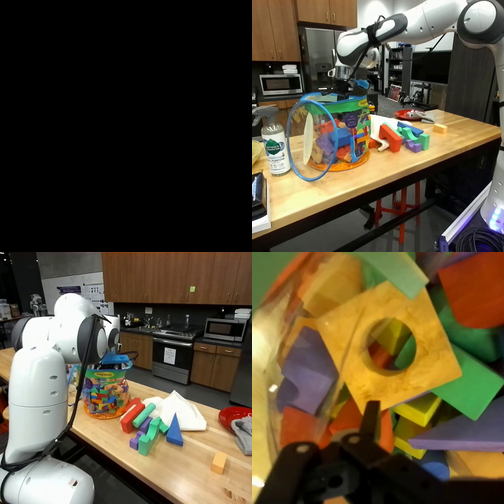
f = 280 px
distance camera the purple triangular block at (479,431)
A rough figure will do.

Roughly 23 cm from the viewpoint.

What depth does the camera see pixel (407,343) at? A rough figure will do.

Pixel (407,343) sits about 21 cm away.

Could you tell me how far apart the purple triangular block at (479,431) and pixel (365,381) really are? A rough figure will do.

About 11 cm.

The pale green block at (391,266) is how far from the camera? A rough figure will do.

About 13 cm from the camera.

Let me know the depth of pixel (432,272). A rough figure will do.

I'd say 16 cm.

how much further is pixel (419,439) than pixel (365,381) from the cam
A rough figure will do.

Roughly 5 cm farther from the camera.

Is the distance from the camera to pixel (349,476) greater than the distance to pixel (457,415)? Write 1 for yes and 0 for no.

0

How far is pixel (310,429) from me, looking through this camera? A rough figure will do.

23 cm or so.

